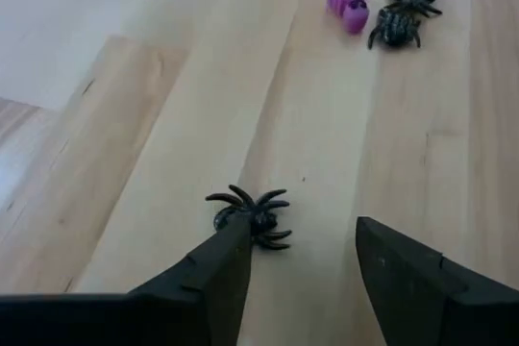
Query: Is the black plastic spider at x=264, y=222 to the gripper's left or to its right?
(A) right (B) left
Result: (B) left
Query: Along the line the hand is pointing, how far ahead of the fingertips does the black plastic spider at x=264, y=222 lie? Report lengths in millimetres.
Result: 7 millimetres
